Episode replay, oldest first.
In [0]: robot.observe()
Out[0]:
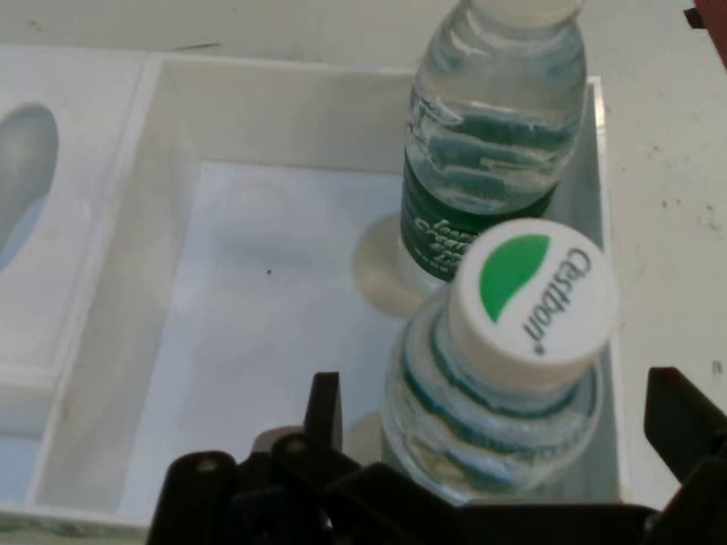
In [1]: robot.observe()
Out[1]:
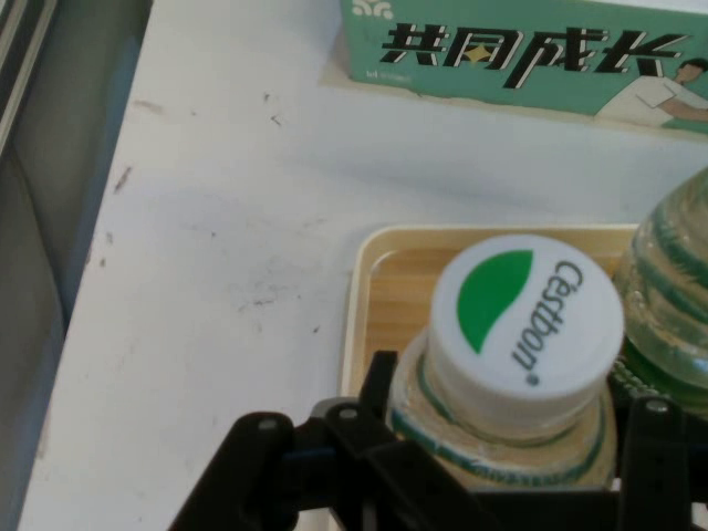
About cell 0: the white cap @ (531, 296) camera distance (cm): 13.5
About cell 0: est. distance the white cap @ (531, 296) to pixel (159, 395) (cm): 23.2
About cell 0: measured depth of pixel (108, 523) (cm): 22.4
